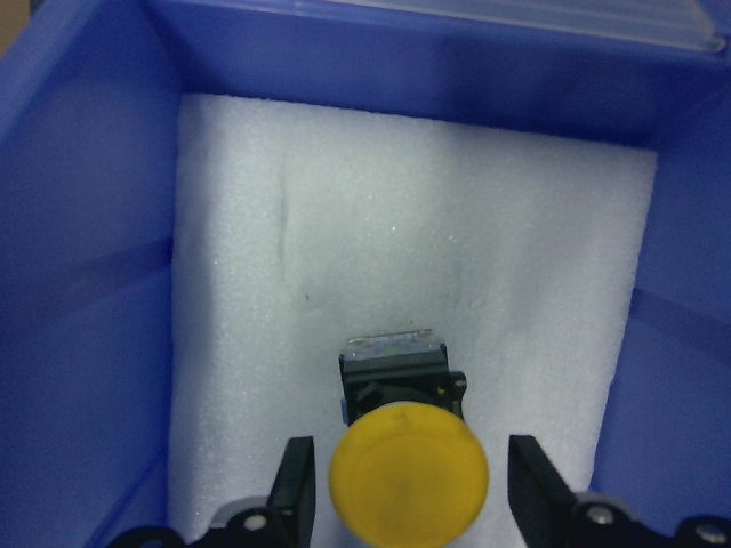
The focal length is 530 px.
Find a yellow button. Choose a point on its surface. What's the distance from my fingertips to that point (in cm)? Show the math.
Where the fingertips would meet: pixel (409, 466), depth ≈ 16.0 cm
Yellow button: pixel (409, 474), depth ≈ 12.2 cm
Ahead = object depth - fingertip depth = 12.2 - 16.0 = -3.8 cm
Right of the fingertips ≈ -0.3 cm
Down from the fingertips ≈ -1.2 cm
Distance = sqrt(ahead^2 + right^2 + down^2) = sqrt((-3.8)^2 + (-0.3)^2 + (-1.2)^2) = 4.0 cm
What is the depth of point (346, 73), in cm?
17.0
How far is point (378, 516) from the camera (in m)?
0.123
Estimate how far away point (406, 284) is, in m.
0.195
